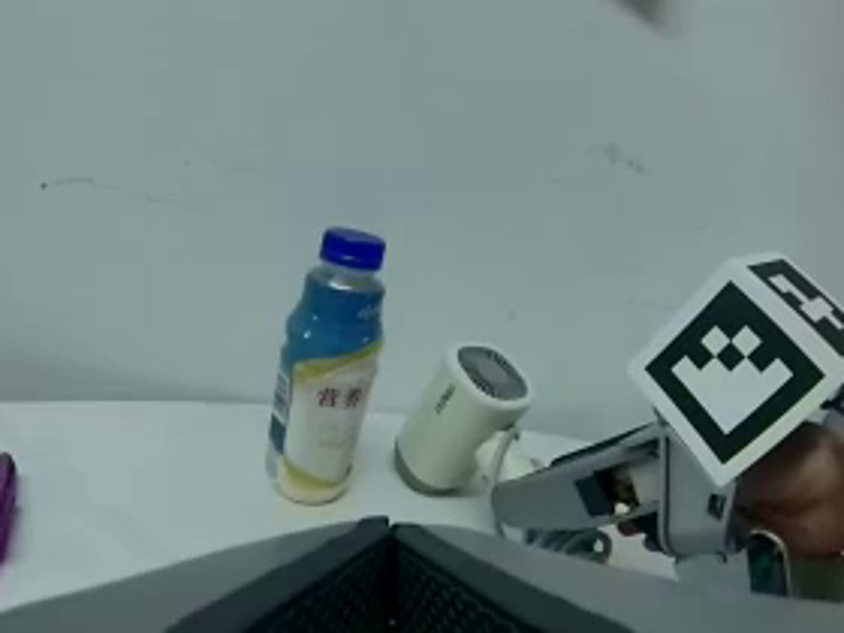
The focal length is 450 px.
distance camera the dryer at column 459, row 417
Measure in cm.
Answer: 32.3 cm
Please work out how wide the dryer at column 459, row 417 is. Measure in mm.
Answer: 72 mm
